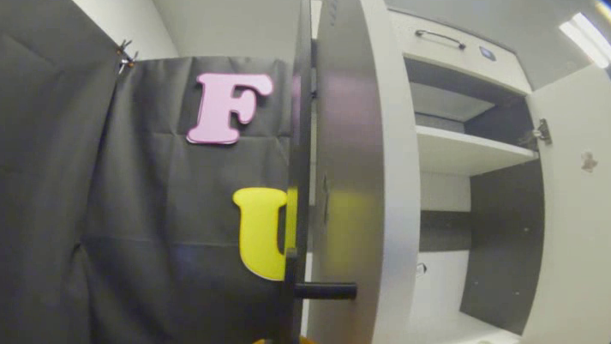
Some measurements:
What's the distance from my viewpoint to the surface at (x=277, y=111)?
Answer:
15.3 inches
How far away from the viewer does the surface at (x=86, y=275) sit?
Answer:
10.5 inches
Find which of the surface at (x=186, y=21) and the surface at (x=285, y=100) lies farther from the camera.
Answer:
the surface at (x=186, y=21)
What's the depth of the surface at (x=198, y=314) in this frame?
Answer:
11.2 inches
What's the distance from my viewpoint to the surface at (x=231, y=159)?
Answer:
13.8 inches
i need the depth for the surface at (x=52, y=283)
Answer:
8.5 inches
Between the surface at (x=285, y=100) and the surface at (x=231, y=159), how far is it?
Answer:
5.2 inches
